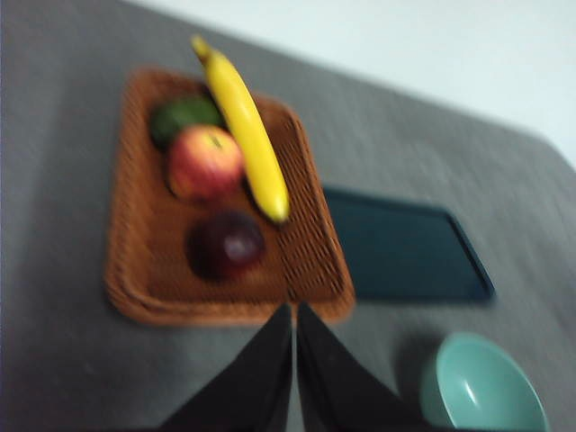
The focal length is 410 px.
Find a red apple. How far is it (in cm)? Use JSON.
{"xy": [204, 157], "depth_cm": 35.8}
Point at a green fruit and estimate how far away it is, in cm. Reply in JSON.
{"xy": [181, 112], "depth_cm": 40.1}
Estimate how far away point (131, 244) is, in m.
0.30
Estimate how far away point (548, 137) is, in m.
1.09
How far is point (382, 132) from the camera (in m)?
0.70
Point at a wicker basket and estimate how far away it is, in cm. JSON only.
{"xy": [155, 287], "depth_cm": 33.2}
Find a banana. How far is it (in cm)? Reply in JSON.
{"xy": [232, 98], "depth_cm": 41.9}
